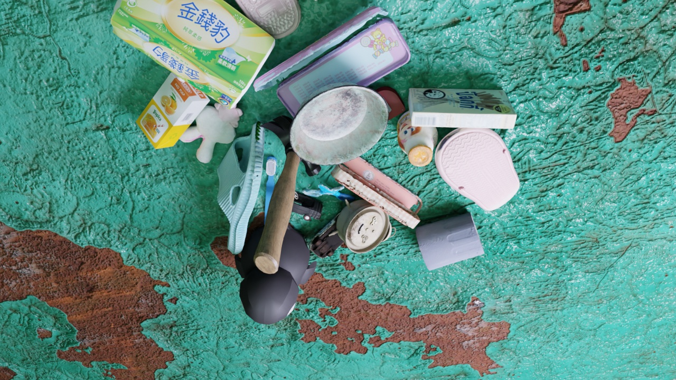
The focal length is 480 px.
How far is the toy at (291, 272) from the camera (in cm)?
89.1
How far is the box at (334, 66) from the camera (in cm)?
71.4
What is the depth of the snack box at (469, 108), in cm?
73.3
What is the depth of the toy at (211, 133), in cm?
80.3
